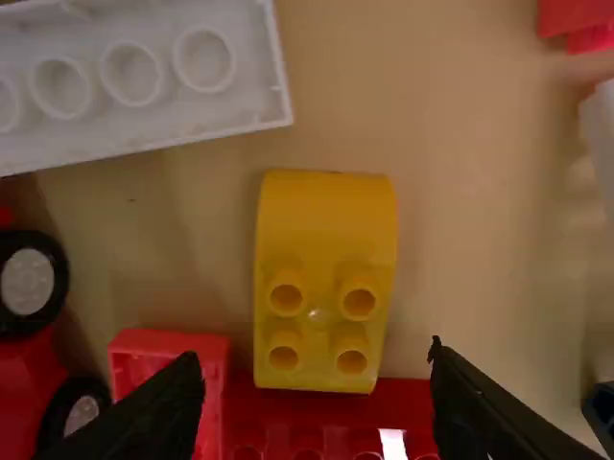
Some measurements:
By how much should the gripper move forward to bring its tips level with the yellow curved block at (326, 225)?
0.8 cm.
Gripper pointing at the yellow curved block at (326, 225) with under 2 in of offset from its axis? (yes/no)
Yes.
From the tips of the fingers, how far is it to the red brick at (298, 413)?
2.1 cm.
